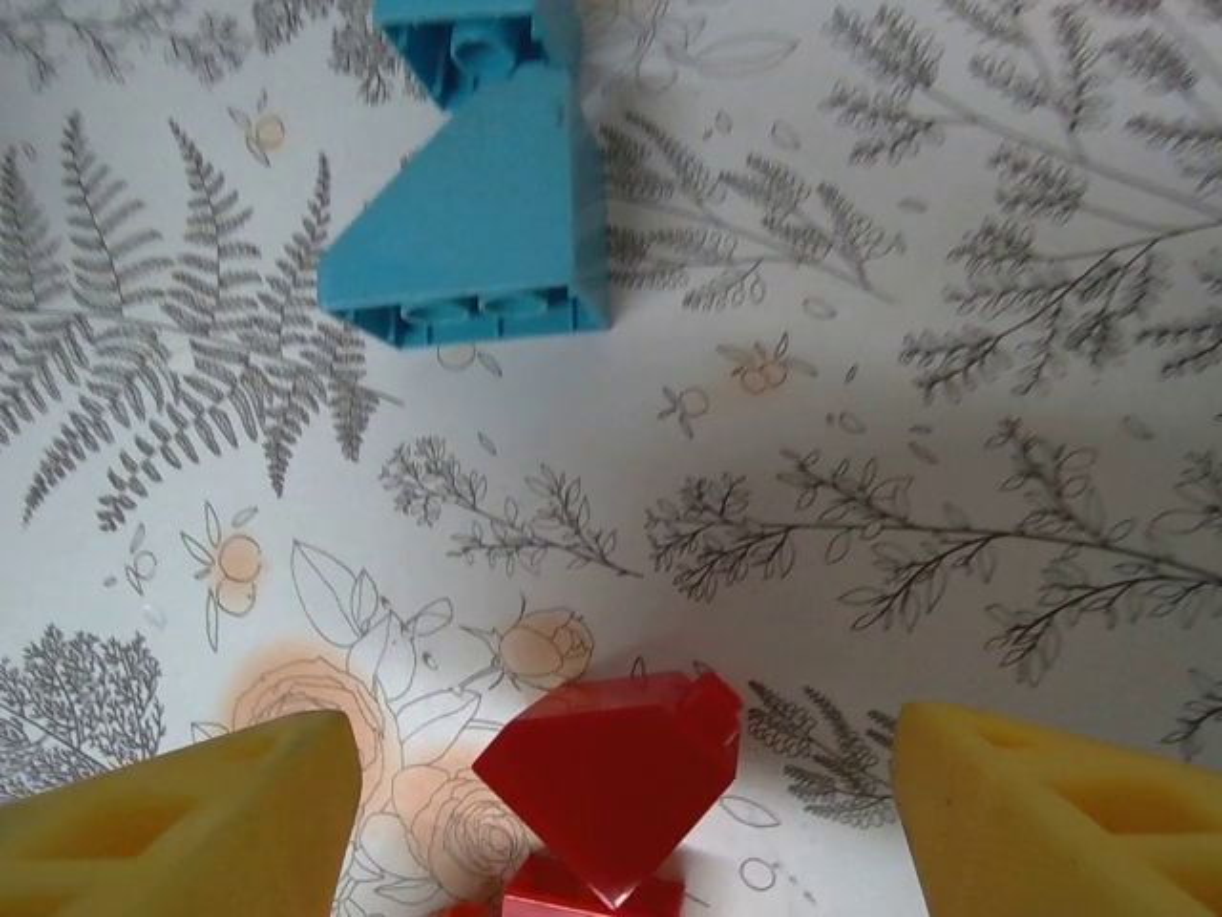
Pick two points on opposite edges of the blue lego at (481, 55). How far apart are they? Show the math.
Actual size ≈ 3.6 cm
Endpoints: (401, 55), (579, 55)
Apparent size = 579 − 401 = 178 px
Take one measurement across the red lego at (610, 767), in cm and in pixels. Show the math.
Actual size ≈ 4.1 cm
Endpoints: (540, 838), (705, 673)
Apparent size = √((705 − 540)² + (838 − 673)²) = 233 px
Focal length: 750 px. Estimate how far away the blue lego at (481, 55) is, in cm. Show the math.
Depth = focal length × actual size / apparent size = 750 × 3.6 / 178 = 15.2 cm
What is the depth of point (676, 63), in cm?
15.8
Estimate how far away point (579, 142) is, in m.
0.135
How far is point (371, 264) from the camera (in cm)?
13.1
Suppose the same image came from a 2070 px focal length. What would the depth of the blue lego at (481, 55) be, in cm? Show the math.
Depth = focal length × actual size / apparent size = 2070 × 3.6 / 178 = 41.9 cm
